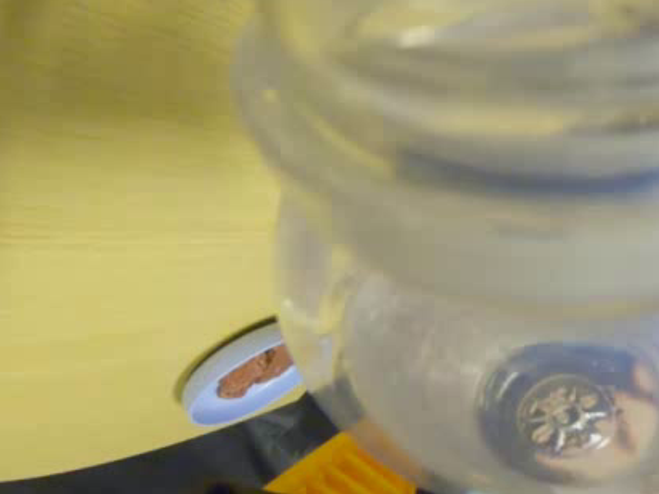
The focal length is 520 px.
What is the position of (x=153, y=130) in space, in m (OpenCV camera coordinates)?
(-0.111, -0.070, 0.297)

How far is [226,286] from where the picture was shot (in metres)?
0.465

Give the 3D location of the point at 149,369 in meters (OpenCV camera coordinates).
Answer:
(-0.189, 0.135, 0.483)

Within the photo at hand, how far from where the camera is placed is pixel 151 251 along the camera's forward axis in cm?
37.4

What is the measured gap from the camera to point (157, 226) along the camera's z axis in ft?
1.181

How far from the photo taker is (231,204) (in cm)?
38.8

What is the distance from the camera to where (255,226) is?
42.4cm

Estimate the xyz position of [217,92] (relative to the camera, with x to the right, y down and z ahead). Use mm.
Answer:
(-73, -97, 297)

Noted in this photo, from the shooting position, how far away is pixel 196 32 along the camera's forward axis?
254 millimetres

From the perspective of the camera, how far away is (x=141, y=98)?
273mm

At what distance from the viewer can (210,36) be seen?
0.854 feet

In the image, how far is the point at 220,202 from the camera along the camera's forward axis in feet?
1.250
